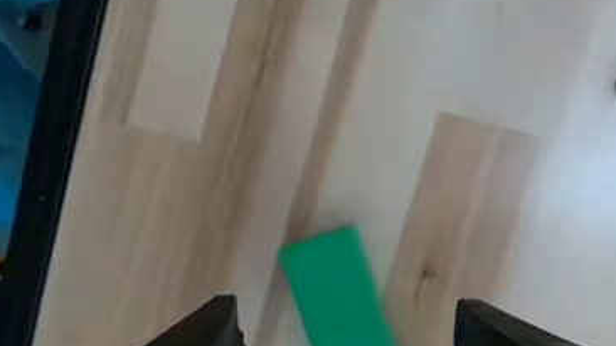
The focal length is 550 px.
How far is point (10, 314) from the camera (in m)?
0.245
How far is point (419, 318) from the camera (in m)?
0.209
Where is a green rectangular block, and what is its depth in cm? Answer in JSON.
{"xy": [340, 311], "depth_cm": 20.0}
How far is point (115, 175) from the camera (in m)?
0.230
